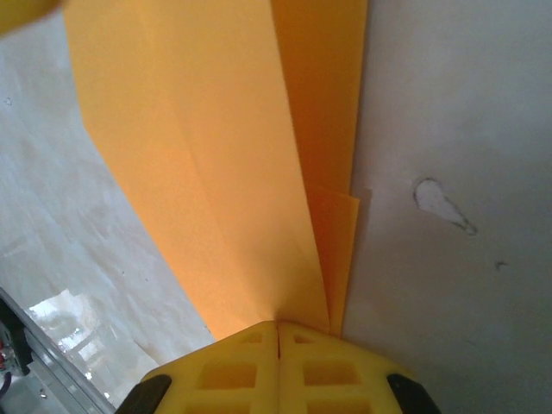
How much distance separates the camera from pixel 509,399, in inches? 2.5 inches
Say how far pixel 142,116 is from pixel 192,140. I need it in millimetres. 21 millimetres
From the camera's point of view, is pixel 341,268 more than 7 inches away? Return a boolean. false
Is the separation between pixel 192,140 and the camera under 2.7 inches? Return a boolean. false
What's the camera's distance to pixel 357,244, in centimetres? 7.0 centimetres
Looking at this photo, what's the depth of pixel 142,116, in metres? 0.097 metres
